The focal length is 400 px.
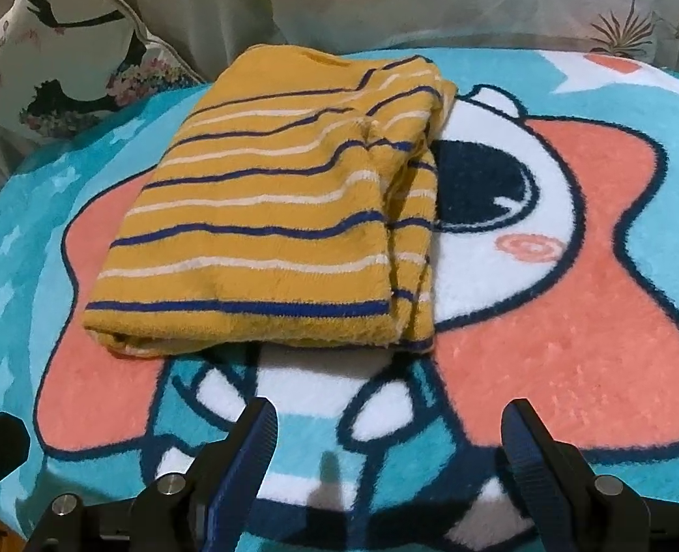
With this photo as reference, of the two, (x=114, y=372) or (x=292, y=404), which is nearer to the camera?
(x=292, y=404)

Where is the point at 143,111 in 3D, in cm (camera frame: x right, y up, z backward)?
(-26.0, 21.3, -44.6)

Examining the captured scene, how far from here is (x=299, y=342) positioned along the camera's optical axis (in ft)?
0.635

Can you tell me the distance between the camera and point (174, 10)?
399 millimetres

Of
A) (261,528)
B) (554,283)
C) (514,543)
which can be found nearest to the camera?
(514,543)

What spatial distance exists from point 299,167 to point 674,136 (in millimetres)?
281

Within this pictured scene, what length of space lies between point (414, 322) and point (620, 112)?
254 mm

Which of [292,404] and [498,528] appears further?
[292,404]

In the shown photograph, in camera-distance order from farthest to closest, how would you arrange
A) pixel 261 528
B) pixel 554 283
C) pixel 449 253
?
pixel 449 253 > pixel 554 283 > pixel 261 528

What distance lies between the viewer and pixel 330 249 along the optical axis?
0.169 meters

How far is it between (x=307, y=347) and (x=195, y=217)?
0.091 meters

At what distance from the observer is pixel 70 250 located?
325 millimetres

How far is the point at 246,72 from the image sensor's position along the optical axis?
332mm

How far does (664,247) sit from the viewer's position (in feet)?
0.582

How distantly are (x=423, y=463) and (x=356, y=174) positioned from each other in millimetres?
130

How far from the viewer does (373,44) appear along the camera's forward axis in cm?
37.3

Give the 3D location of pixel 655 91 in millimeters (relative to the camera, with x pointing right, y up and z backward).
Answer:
(273, 173, -247)

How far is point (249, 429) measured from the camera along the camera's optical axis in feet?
0.319

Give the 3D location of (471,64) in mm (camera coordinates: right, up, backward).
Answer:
(118, 203, -327)

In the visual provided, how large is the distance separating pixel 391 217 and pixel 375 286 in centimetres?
5.6

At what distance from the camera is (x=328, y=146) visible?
0.200 m

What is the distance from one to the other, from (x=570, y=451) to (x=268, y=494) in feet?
0.458
